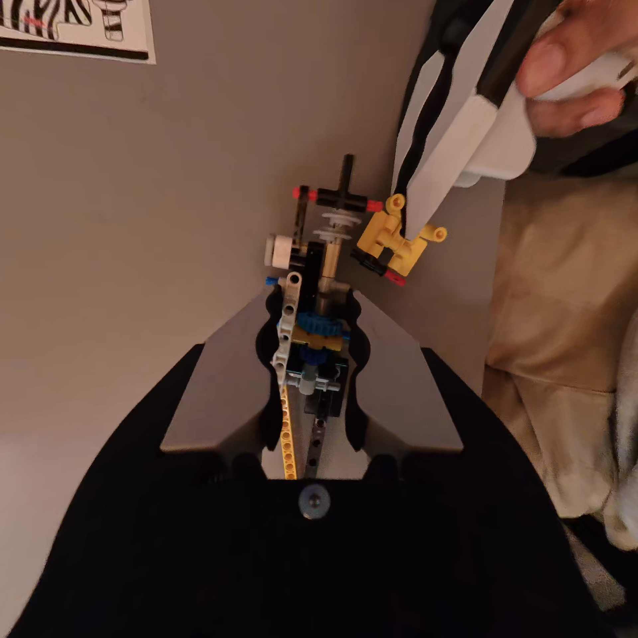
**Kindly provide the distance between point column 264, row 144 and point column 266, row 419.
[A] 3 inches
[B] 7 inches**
B

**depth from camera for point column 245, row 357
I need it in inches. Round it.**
4 inches

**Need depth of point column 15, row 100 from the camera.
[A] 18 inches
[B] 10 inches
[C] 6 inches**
C

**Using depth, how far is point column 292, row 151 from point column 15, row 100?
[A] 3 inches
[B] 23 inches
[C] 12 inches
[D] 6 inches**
D

